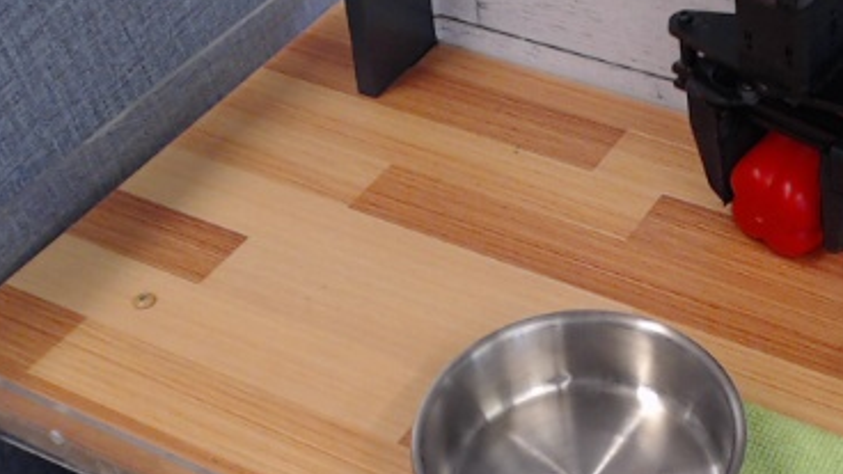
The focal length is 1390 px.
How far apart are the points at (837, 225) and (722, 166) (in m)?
0.052
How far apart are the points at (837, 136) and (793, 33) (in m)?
0.044
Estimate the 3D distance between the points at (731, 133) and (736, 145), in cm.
0.7
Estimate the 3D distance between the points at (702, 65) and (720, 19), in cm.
1.7
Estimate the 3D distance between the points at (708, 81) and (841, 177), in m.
0.062
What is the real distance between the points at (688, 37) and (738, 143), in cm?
4.6
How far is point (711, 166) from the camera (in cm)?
50.8
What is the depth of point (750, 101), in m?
0.483
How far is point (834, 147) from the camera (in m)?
0.460
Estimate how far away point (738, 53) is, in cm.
47.1
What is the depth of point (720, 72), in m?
0.485
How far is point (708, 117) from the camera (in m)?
0.489
